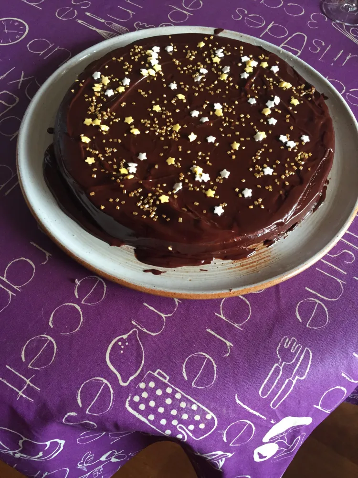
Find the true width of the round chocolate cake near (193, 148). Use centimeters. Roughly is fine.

24

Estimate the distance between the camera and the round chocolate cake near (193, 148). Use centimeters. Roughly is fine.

48

